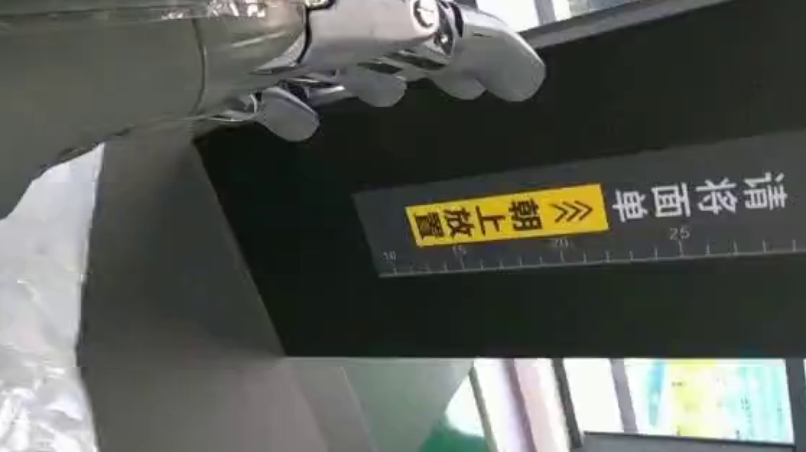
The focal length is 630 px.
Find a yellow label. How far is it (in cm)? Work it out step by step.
Pixel: (549, 213)
Edge pixels: (410, 226), (604, 207)
Apparent span = √((604 − 410)² + (226 − 207)²) = 195 px
True span ≈ 8.4 cm
Depth = focal length × true span ÷ apparent span = 630 × 8.4 ÷ 195 = 27.1 cm
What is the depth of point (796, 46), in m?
0.195
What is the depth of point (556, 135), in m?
0.240
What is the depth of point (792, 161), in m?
0.209
